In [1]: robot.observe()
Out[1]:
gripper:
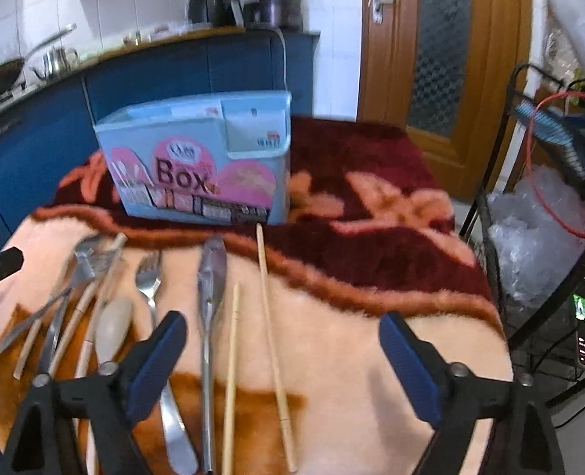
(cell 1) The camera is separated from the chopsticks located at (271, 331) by 162 mm.
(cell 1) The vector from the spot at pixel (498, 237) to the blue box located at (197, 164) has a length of 374 mm.
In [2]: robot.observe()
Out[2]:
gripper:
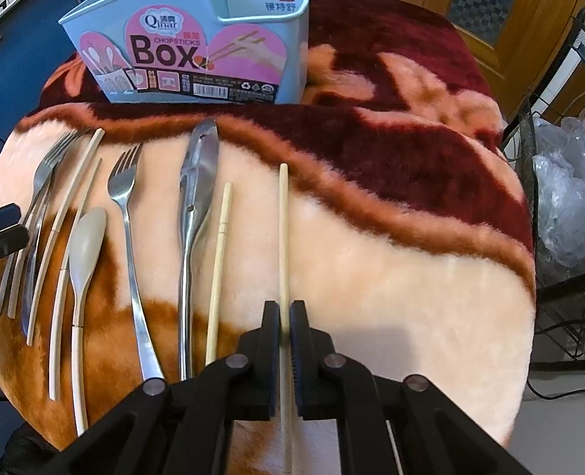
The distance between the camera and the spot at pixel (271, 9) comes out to 144 mm.
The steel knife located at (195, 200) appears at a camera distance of 139 mm.
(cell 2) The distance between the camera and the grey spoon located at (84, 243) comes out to 130 mm.
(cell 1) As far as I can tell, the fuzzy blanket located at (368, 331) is 164 mm from the camera.
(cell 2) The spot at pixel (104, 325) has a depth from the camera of 120 mm.
